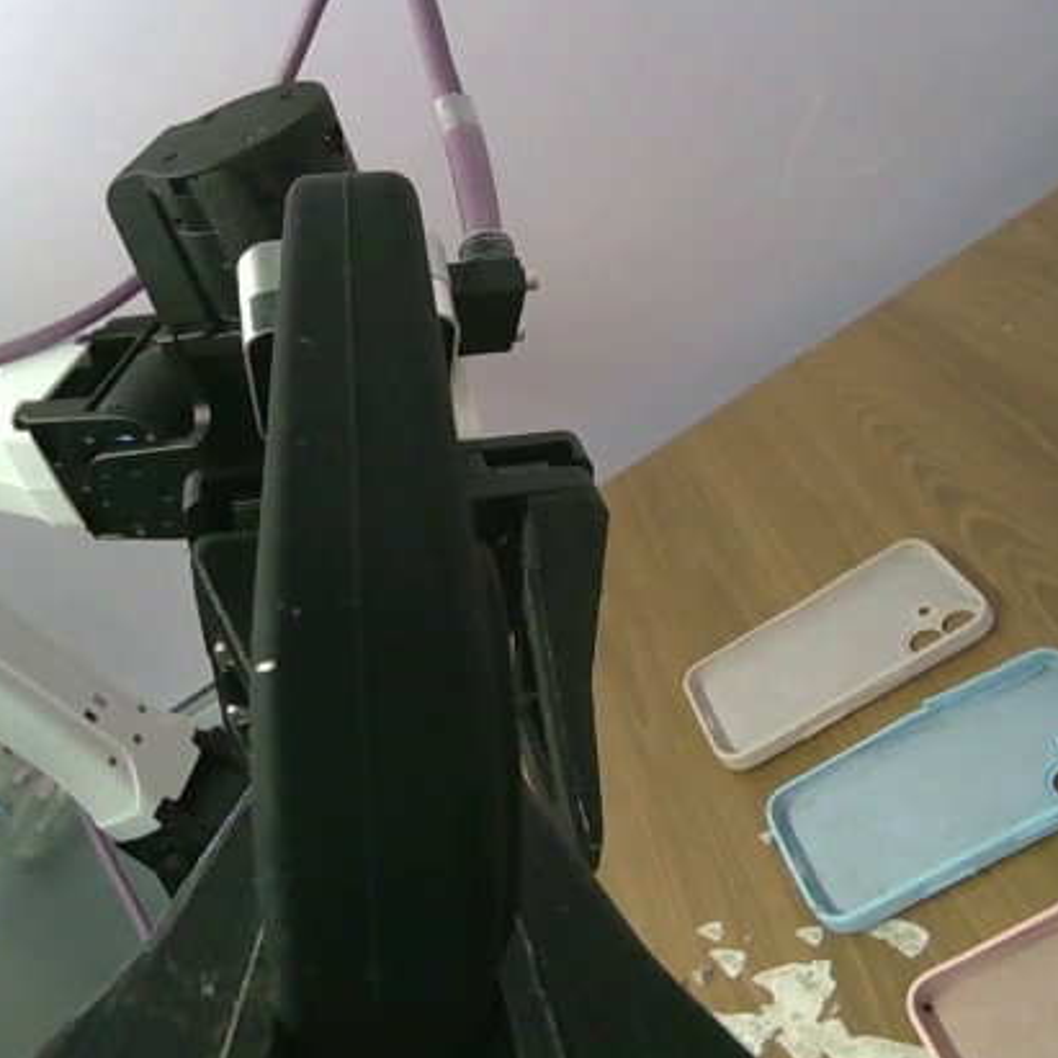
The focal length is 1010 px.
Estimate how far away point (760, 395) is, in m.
0.73
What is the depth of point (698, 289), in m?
0.77
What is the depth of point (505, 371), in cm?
80.2
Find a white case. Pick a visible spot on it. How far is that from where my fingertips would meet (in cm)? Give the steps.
Where the fingertips would meet: pixel (392, 816), depth ≈ 9.6 cm
White case: pixel (894, 613), depth ≈ 51.7 cm
Forward = object depth − fingertip depth = 51.7 − 9.6 = 42.1 cm
Right of the fingertips ≈ 26.1 cm
Down from the fingertips ≈ 4.2 cm
Total distance = √(forward² + right² + down²) = √(42.1² + 26.1² + 4.2²) = 49.7 cm
